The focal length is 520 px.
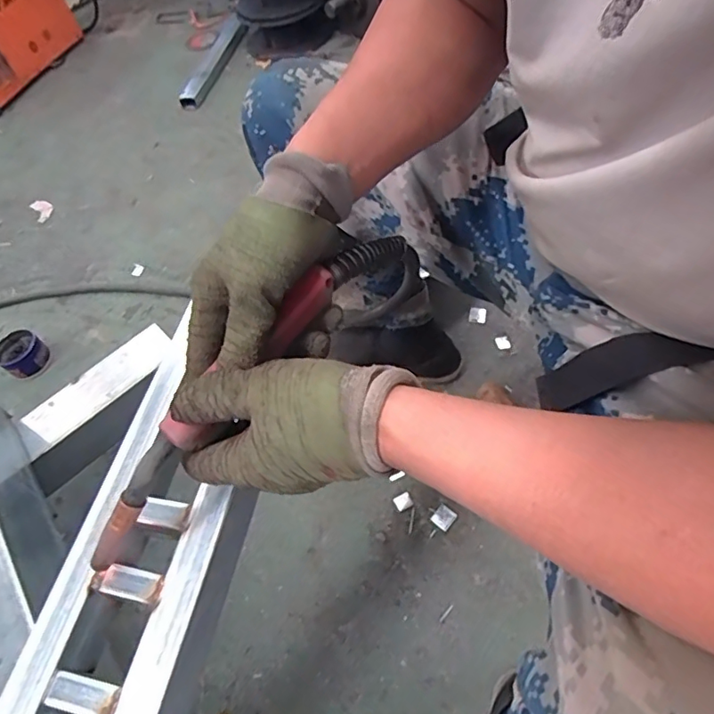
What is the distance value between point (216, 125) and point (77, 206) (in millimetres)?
396

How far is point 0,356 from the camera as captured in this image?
3.016 feet

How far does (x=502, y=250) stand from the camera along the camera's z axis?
19.31 inches

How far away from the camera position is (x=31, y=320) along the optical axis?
1006 mm

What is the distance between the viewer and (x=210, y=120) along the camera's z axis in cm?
134.2

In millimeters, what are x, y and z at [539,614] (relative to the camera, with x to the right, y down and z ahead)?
(214, 303, 628)

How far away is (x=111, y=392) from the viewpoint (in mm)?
711

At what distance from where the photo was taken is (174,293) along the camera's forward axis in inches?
39.81

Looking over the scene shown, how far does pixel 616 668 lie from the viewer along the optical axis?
0.22 meters

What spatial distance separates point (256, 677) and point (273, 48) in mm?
1502

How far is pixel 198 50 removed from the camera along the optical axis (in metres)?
1.54

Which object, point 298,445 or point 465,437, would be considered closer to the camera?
point 465,437

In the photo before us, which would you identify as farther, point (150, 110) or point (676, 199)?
point (150, 110)

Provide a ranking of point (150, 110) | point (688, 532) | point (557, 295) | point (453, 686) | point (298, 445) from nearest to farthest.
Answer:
point (688, 532)
point (298, 445)
point (557, 295)
point (453, 686)
point (150, 110)

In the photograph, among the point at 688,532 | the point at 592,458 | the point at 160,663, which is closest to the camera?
the point at 688,532

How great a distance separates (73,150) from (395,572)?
1.31 metres

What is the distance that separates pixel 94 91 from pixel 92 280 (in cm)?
76.3

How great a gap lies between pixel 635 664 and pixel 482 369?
0.63 metres

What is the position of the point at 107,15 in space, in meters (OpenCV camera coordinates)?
(-0.876, -1.198, 1.799)

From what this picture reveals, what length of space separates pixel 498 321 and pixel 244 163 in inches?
27.11

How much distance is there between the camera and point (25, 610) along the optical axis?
17.39 inches

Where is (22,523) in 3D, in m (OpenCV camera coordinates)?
(-0.430, 0.215, 0.672)

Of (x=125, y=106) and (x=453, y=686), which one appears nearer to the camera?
(x=453, y=686)
